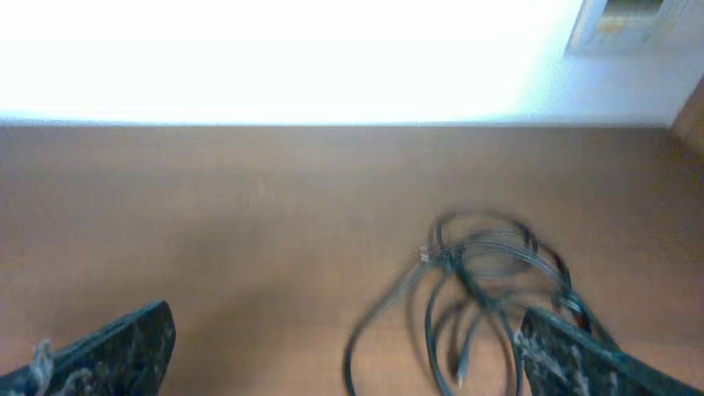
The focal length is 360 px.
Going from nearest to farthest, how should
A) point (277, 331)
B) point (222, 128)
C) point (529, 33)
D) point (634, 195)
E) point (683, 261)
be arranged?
point (277, 331), point (683, 261), point (634, 195), point (529, 33), point (222, 128)

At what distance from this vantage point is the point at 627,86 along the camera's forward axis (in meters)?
0.61

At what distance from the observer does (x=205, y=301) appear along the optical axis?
15.36 inches

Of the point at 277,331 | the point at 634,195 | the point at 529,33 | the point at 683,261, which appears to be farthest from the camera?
the point at 529,33

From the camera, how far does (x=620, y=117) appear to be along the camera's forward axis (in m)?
0.65

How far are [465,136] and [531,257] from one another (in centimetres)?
27.6

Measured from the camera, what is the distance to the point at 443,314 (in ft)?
1.23

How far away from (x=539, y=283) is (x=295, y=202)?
32.5 centimetres

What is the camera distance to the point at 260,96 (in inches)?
25.45

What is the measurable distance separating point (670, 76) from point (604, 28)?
6.56 inches

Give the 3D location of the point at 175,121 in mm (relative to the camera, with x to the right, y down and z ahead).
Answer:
(-334, -145, 685)

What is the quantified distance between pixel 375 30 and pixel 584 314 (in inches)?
18.91

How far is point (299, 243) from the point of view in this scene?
0.45 metres

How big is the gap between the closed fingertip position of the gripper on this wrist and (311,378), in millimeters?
269

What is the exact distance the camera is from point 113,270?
424 millimetres

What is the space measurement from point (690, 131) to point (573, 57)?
251mm

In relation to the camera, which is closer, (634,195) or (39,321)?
(39,321)

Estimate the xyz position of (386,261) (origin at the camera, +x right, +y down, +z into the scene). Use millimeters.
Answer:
(45, 78, 429)

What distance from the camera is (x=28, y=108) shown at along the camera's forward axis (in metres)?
0.68

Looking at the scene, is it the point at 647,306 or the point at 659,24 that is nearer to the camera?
the point at 647,306

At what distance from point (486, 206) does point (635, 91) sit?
0.38 meters

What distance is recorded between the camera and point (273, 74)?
2.028ft

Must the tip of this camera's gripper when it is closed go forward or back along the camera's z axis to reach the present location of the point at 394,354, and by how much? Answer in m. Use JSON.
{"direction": "forward", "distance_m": 0.248}

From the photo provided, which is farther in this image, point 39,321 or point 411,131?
point 411,131

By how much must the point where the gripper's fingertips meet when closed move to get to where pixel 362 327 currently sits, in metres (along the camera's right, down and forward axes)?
(0.014, 0.099, 0.270)

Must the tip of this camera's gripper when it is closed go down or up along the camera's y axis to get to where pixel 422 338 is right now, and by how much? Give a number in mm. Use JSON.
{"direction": "down", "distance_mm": 106}

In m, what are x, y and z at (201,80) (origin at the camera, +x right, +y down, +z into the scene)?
(-0.260, -0.205, 0.629)
